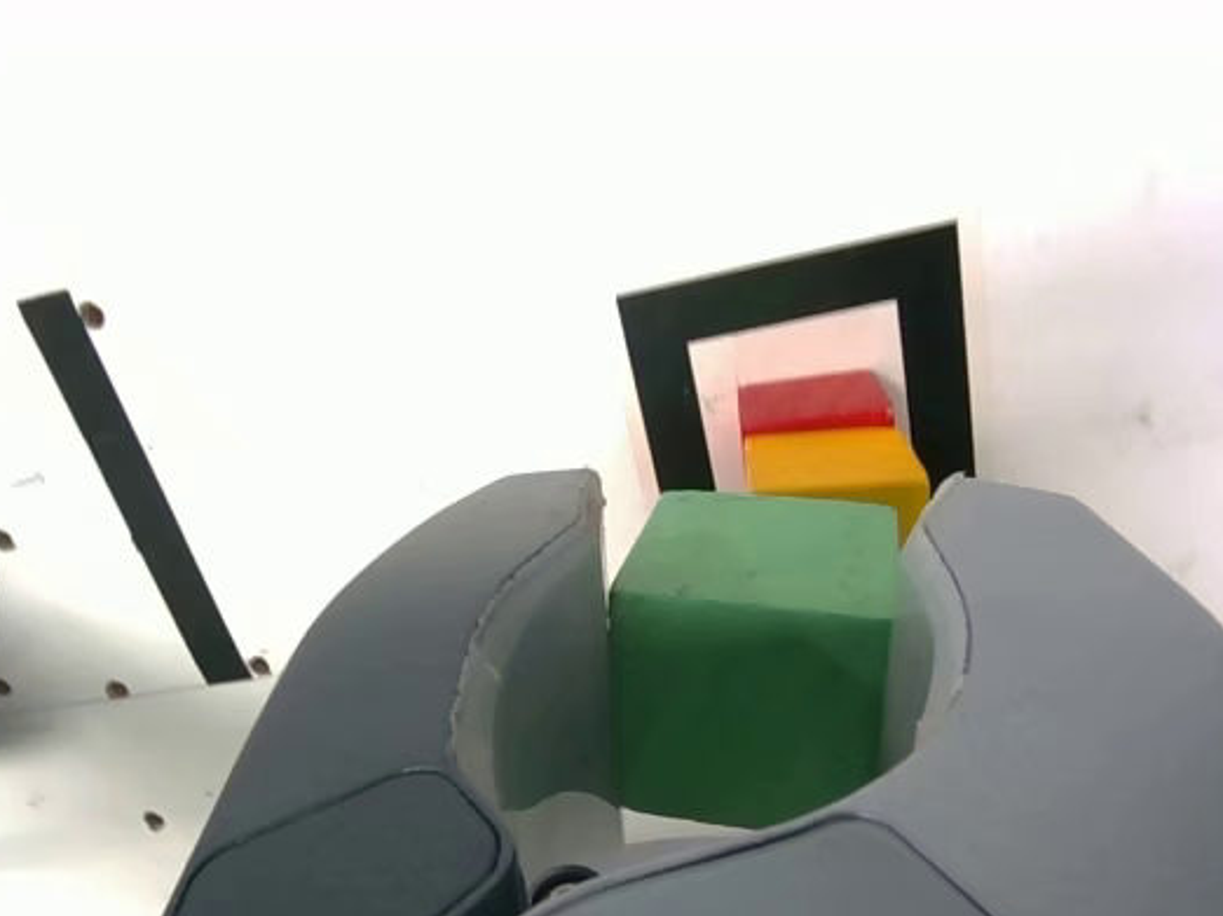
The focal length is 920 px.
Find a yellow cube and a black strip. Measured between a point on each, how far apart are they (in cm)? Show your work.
Yellow cube: pixel (870, 467), depth ≈ 21.7 cm
Black strip: pixel (52, 317), depth ≈ 29.5 cm
Offset across the image ≈ 24.9 cm
Depth offset = 29.5 - 21.7 = 7.8 cm
Total distance = √(offset across the image² + depth offset²) = √(24.9² + 7.8²) = 26.1 cm
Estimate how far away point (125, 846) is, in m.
0.40
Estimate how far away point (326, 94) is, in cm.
25.6
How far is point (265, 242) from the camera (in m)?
0.28
